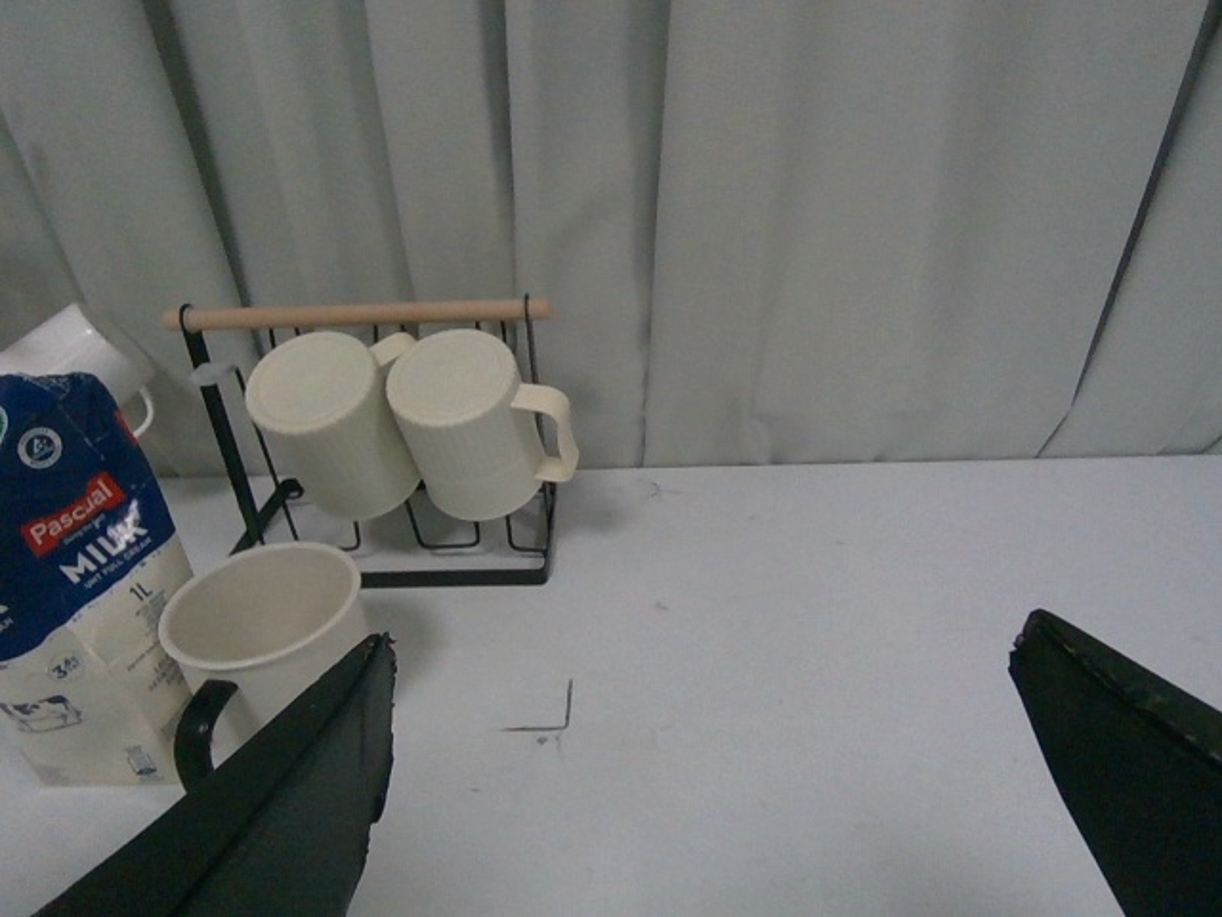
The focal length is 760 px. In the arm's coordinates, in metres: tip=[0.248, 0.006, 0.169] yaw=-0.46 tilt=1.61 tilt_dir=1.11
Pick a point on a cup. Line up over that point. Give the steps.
Cup: pixel (268, 625)
Where the gripper would land: below the image
Offset right in the image ≈ -0.207 m
Offset up in the image ≈ 0.253 m
Image right, in the arm's axes = (cos(yaw), sin(yaw)) = (cos(-0.46), sin(-0.46)) = (0.896, -0.444)
Image up, in the arm's axes = (-sin(yaw), cos(yaw)) = (0.444, 0.896)
Move = offset right * image right + offset up * image up = -0.207 * (0.896, -0.444) + 0.253 * (0.444, 0.896) = (-0.073, 0.319) m
Target = tip + move = (0.248, 0.006) + (-0.073, 0.319) = (0.175, 0.325) m
Length of the move = sqrt((-0.073)^2 + 0.319^2) = 0.327 m
Already lined up (within 0.02 m)? 0.327 >= 0.02, so no
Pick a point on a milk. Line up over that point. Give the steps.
Milk: pixel (83, 574)
Where the gripper would land: below the image
Offset right in the image ≈ -0.243 m
Offset up in the image ≈ 0.189 m
Image right, in the arm's axes = (cos(yaw), sin(yaw)) = (cos(-0.46), sin(-0.46)) = (0.896, -0.444)
Image up, in the arm's axes = (-sin(yaw), cos(yaw)) = (0.444, 0.896)
Move = offset right * image right + offset up * image up = -0.243 * (0.896, -0.444) + 0.189 * (0.444, 0.896) = (-0.134, 0.277) m
Target = tip + move = (0.248, 0.006) + (-0.134, 0.277) = (0.114, 0.283) m
Length of the move = sqrt((-0.134)^2 + 0.277^2) = 0.308 m
Already lined up (within 0.02 m)? 0.308 >= 0.02, so no
